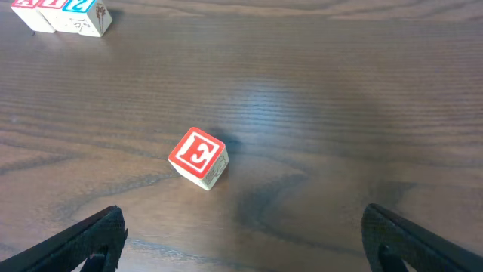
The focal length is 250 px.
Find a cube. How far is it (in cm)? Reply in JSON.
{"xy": [198, 156], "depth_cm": 16.7}
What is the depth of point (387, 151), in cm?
19.4
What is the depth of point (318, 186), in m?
0.184
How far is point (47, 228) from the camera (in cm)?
17.9
